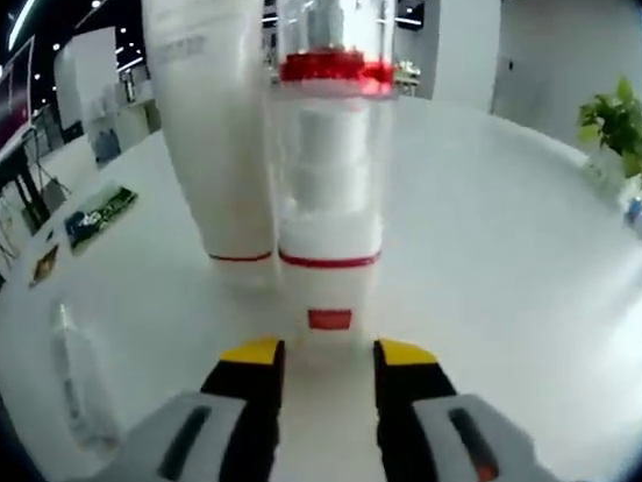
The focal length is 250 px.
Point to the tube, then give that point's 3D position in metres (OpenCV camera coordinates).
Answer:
(214, 111), at (-0.040, -0.048, 0.076)

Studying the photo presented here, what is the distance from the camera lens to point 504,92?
1.91 meters

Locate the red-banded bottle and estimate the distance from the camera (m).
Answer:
[334,29], 0.051 m

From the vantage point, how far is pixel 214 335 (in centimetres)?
13.0

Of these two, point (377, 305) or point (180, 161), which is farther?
point (377, 305)

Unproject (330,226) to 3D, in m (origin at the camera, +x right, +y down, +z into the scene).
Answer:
(0.003, -0.004, 0.062)

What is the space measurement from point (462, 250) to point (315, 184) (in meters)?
0.17

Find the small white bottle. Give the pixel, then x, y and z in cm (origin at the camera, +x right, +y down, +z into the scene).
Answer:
(329,291), at (0.3, 1.5, 7.0)

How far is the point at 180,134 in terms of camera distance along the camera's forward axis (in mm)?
80

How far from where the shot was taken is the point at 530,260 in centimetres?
16.7

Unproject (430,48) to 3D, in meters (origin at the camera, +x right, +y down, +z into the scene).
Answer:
(1.085, -1.899, 1.664)

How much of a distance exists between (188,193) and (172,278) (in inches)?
3.68

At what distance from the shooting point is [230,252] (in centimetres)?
12.4

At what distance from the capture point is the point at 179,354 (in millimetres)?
119

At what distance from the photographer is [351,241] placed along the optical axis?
0.205ft

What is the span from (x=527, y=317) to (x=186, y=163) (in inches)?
9.19

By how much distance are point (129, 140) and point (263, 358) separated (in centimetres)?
395.4

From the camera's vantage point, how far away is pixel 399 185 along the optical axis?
10.04 inches

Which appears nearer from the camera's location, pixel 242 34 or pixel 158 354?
pixel 242 34

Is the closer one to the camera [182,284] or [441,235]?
[182,284]
